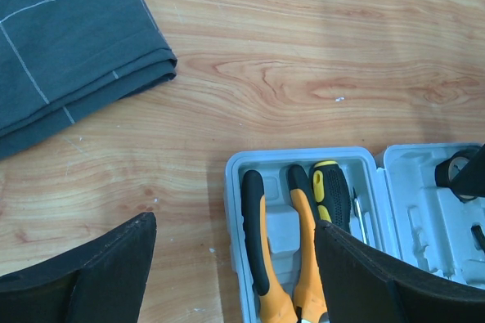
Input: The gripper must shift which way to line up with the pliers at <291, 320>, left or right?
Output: right
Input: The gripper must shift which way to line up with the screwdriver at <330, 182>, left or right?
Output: right
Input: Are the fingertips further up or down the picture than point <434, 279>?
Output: In the picture, the fingertips appear further up.
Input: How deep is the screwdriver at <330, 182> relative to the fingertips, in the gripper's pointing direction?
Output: 2.6 in in the pointing direction.
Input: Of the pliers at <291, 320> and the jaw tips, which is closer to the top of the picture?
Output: The jaw tips are closer to the top edge than the pliers at <291, 320>.
